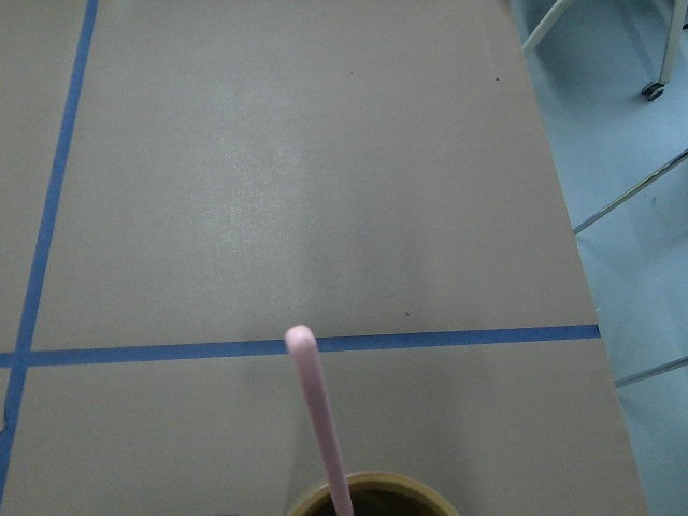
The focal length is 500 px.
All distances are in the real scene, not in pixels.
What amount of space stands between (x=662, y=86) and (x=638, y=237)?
58.5cm

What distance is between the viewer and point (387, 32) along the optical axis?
0.467 m

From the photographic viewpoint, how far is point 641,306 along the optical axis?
4.347 ft

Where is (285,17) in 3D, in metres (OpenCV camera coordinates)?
(-0.056, -0.224, 0.466)

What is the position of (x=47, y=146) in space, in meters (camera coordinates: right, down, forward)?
(-0.235, -0.087, 0.392)

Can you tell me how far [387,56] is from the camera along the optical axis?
45.5cm

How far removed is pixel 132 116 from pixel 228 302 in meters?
0.183

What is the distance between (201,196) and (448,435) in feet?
0.820

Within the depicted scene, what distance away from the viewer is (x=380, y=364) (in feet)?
1.123

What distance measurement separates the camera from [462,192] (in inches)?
15.83

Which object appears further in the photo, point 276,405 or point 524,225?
point 524,225

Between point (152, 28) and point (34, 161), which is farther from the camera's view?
point (152, 28)

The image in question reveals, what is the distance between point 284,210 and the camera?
385 millimetres

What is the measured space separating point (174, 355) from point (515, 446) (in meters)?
0.234

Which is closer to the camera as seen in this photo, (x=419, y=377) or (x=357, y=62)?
(x=419, y=377)

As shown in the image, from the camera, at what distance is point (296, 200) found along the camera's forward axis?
0.389 m

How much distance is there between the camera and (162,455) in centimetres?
31.0

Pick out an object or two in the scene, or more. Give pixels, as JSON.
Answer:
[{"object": "brown-rimmed container", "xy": [371, 493]}, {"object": "pinkish chopstick", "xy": [317, 420]}]
